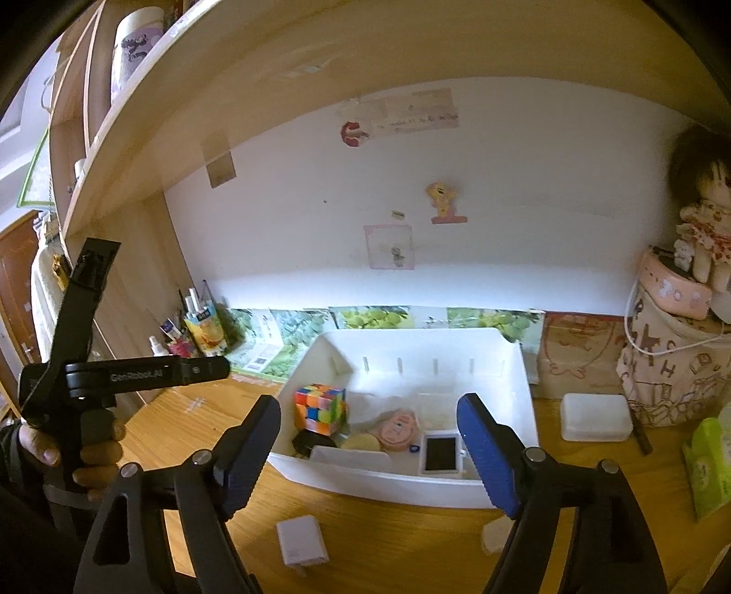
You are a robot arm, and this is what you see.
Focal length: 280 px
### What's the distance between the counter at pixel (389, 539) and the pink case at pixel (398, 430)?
Best guess: 14.8 cm.

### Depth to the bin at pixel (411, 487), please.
23.2 cm, roughly.

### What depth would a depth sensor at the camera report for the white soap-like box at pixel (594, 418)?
Estimated at 26.4 cm.

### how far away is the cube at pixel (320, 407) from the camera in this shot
35.5 cm.

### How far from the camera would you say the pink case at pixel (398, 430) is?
Depth: 35.2 cm.

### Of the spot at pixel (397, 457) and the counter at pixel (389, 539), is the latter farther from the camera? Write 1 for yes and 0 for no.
0

